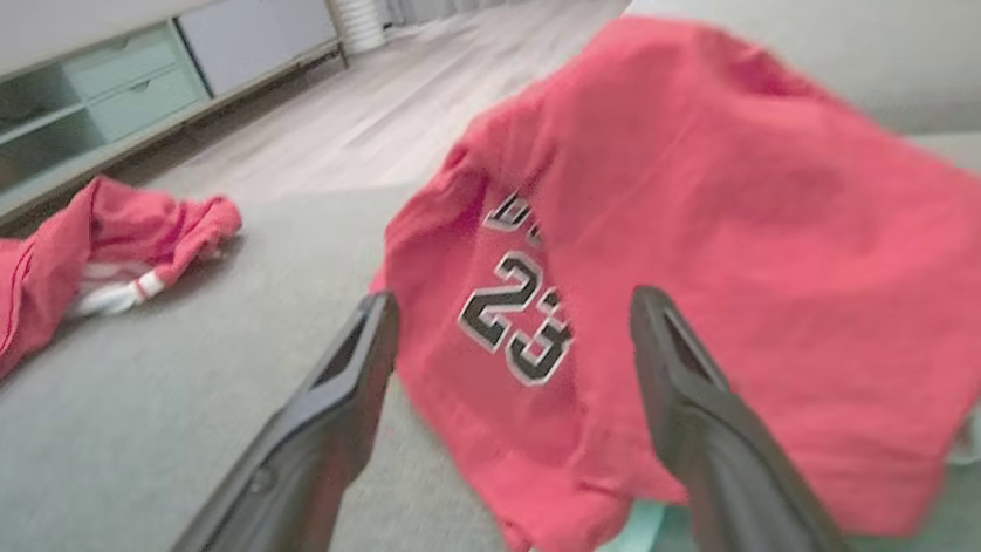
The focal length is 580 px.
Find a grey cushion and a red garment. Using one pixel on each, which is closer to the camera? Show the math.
Grey cushion: at (930, 28), depth: about 51.0 cm
Red garment: at (674, 171), depth: about 17.6 cm
Depths: 17.6 < 51.0
Answer: red garment
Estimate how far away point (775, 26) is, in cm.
59.1
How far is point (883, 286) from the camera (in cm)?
15.3
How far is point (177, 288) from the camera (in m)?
0.366
